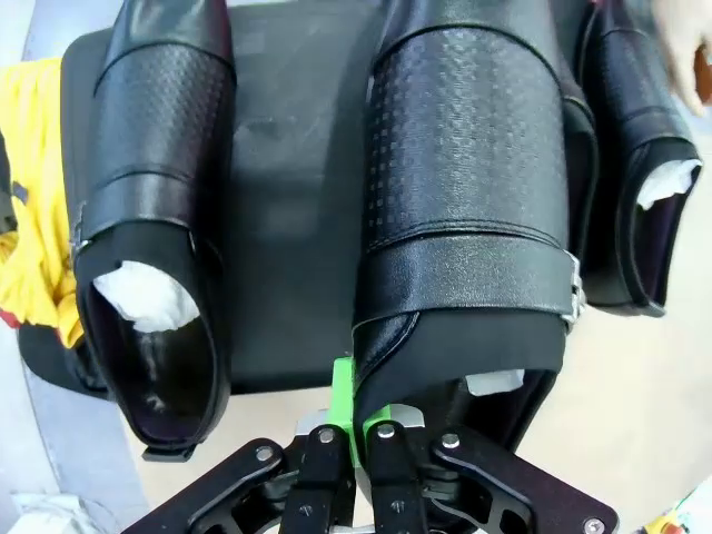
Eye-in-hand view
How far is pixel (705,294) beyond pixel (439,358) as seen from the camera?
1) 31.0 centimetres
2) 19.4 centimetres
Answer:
1)
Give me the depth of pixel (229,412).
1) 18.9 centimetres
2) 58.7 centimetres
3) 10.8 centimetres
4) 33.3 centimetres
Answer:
4)
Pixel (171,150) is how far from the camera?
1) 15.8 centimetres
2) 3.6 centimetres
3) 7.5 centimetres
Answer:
1)
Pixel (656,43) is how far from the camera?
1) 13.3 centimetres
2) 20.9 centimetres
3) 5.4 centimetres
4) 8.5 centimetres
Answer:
2)
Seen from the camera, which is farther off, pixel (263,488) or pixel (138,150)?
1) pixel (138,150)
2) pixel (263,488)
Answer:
1)
